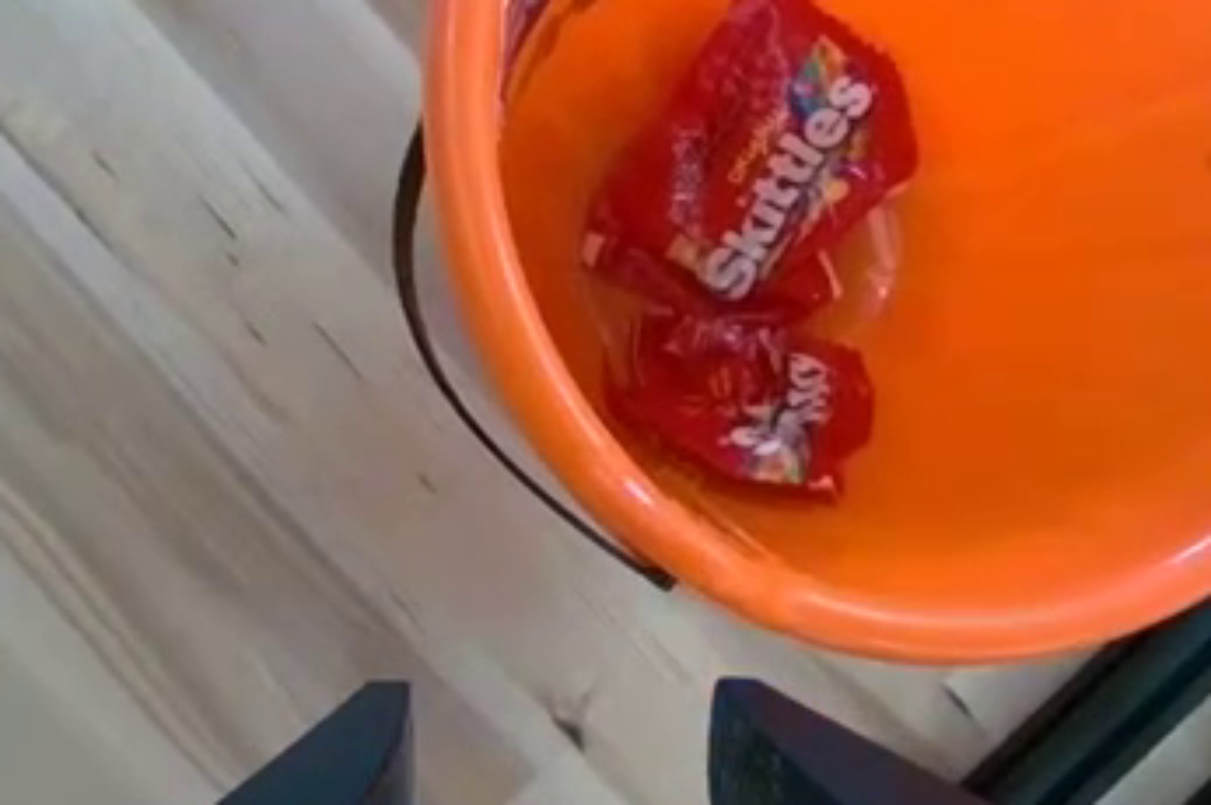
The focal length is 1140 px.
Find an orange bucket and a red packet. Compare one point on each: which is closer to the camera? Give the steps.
Orange bucket: pixel (1198, 71), depth ≈ 21.2 cm
Red packet: pixel (771, 159), depth ≈ 27.4 cm
Depths: 21.2 < 27.4
Closer to the camera: orange bucket
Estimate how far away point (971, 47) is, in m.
0.255
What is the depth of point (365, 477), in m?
0.298
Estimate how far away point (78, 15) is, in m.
0.278
